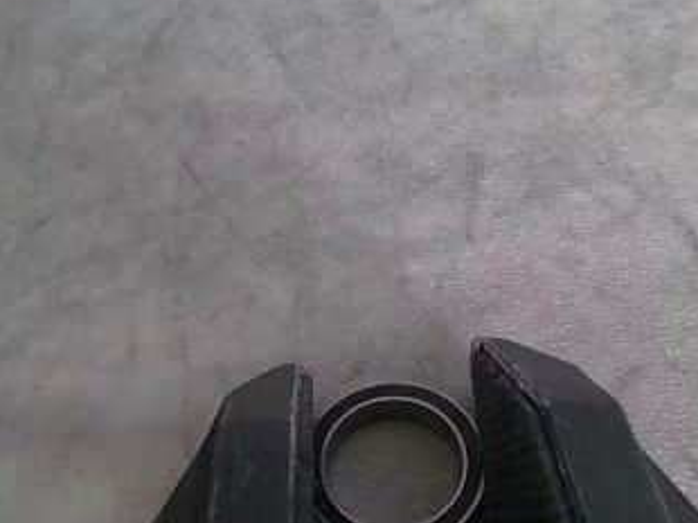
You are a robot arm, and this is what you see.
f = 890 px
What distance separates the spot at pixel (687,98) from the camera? Its depth is about 13.3 centimeters.
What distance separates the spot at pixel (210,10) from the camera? Its depth is about 15.5 centimeters.
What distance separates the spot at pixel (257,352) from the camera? Its depth is about 11.0 centimeters.
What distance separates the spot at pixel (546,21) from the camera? Its depth is about 14.5 centimeters.
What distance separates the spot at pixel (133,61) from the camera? Its depth is about 14.8 centimeters.
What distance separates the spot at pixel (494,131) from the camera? Its depth is about 13.2 centimeters.
